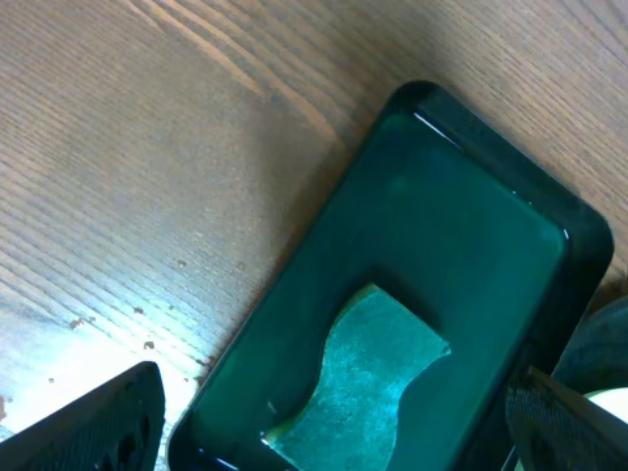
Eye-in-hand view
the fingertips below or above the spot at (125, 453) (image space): Above
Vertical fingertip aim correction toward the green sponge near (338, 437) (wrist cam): Down
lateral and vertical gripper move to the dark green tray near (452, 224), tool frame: 8.2 cm right, 5.2 cm down
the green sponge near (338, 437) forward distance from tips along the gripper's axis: 10.0 cm
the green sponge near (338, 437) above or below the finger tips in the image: Below
